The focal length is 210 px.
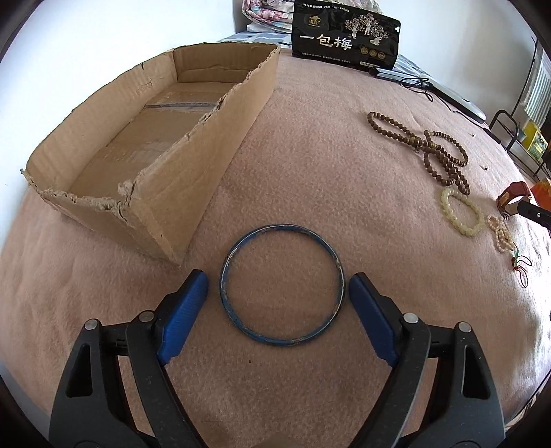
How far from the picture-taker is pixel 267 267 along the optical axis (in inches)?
4.59

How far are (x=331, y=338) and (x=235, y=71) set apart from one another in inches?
11.96

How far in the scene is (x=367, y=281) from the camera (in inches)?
3.90

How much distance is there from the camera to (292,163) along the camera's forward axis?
16.2 cm

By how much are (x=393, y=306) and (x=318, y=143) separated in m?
0.146

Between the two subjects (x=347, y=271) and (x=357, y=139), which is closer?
(x=347, y=271)

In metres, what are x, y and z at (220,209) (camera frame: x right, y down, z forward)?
(-0.037, -0.005, 0.136)

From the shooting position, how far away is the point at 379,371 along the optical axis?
0.082 meters

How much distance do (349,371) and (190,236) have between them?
0.116 m

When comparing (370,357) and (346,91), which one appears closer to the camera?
(370,357)

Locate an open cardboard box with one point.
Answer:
(155, 145)

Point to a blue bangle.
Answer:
[281,285]

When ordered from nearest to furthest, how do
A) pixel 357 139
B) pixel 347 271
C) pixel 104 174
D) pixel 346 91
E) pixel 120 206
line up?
pixel 120 206 → pixel 347 271 → pixel 104 174 → pixel 357 139 → pixel 346 91

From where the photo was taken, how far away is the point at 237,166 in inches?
6.21

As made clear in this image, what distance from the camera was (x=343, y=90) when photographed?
10.41 inches

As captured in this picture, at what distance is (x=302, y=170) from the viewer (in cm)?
15.8

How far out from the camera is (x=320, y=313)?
103mm

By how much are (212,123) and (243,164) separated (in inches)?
2.70

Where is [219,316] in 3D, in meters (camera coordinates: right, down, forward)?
(-0.030, 0.052, 0.100)
